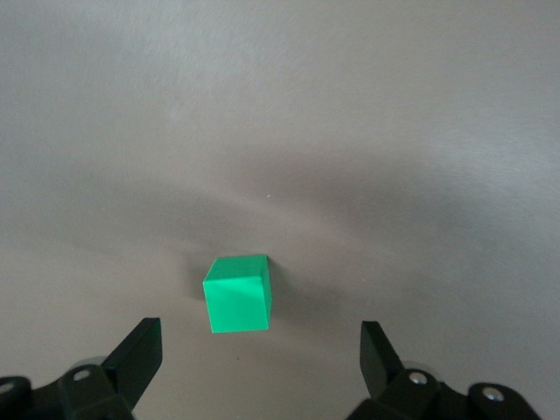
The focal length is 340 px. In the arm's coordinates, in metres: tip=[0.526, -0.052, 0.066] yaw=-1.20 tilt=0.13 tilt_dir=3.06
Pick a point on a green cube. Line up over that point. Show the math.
Green cube: pixel (236, 284)
Spot straight below the gripper: (265, 319)
Error right in the picture ≈ -0.015 m
Error up in the picture ≈ 0.020 m
Picture right, in the arm's axes = (cos(yaw), sin(yaw)) = (cos(-1.20), sin(-1.20)) = (0.362, -0.932)
Picture up, in the arm's axes = (-sin(yaw), cos(yaw)) = (0.932, 0.362)
Move = error right × picture right + error up × picture up = -0.015 × (0.362, -0.932) + 0.020 × (0.932, 0.362) = (0.013, 0.021) m
Goal = tip + move = (0.526, -0.052) + (0.013, 0.021) = (0.539, -0.031) m
Length of the move = √(0.013² + 0.021²) = 0.025 m
Lined up before moving (within 0.02 m)? 0.025 ≥ 0.02, so no
